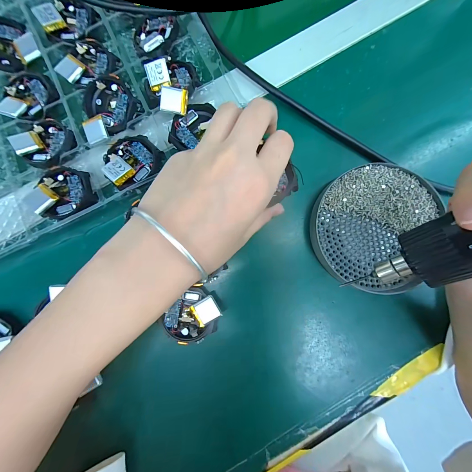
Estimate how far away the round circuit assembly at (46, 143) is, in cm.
21.0
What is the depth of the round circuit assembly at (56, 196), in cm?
20.3
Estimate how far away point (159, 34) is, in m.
0.206
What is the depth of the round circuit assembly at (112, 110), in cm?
20.9
